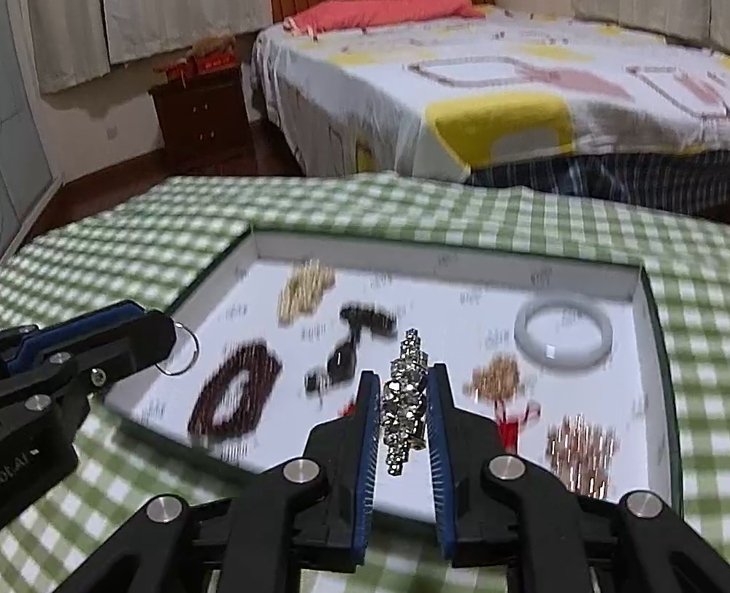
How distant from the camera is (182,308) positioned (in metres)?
0.32

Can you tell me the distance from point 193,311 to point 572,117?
0.54 meters

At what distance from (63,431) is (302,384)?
20.5cm

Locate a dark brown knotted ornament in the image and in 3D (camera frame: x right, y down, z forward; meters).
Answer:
(356, 323), at (-0.006, 0.020, 0.321)

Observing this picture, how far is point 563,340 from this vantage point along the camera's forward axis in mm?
282

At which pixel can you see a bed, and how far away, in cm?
(525,95), 55.0 cm

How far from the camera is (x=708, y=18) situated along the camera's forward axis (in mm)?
1049

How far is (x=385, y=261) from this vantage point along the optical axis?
36.0 centimetres

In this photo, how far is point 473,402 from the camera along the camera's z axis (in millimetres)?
256

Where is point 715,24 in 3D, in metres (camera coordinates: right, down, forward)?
(1.268, -0.991, 1.024)

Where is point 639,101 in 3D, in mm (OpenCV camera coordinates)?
(468, -333, 610)

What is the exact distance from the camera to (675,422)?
7.04 inches

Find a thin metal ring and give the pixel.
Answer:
(179, 350)

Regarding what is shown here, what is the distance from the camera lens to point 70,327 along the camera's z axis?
13.2 centimetres

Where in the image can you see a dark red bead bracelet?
(233,391)

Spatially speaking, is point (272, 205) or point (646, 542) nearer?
point (646, 542)

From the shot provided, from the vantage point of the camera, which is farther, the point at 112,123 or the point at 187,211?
the point at 112,123

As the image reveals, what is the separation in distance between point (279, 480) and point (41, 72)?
274.3 centimetres

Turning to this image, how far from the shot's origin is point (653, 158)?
0.62m

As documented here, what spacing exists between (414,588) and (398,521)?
0.119ft

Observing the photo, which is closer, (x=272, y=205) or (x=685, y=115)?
(x=272, y=205)
